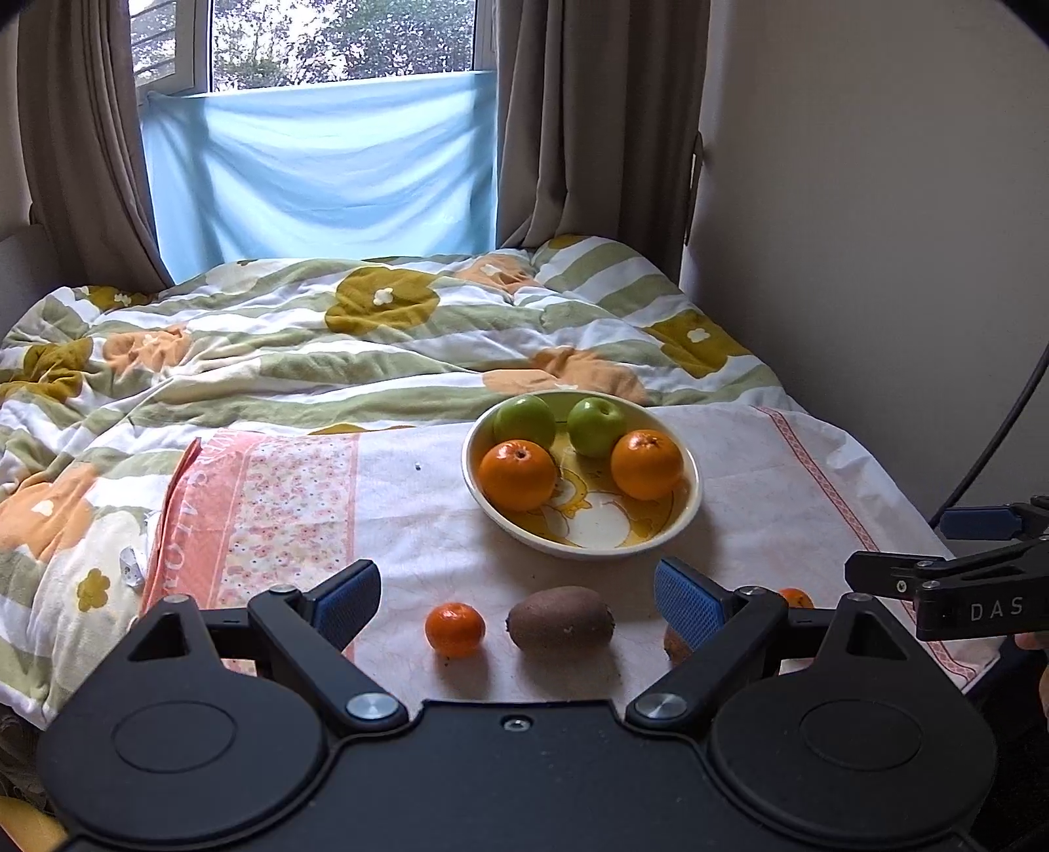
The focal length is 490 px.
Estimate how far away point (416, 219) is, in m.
1.45
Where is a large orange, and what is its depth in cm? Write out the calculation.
Position in the image: (518, 471)
Edges: (491, 449), (545, 502)
Span in the image = √((545 - 491)² + (502 - 449)²) = 76 px
Real span ≈ 5.8 cm
Distance from the camera = focal length · real span / span in the image = 490 · 5.8 / 76 = 37.4 cm
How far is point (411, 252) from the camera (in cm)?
149.1
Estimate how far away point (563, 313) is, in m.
0.99
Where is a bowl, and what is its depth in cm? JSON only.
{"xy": [588, 519], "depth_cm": 38.8}
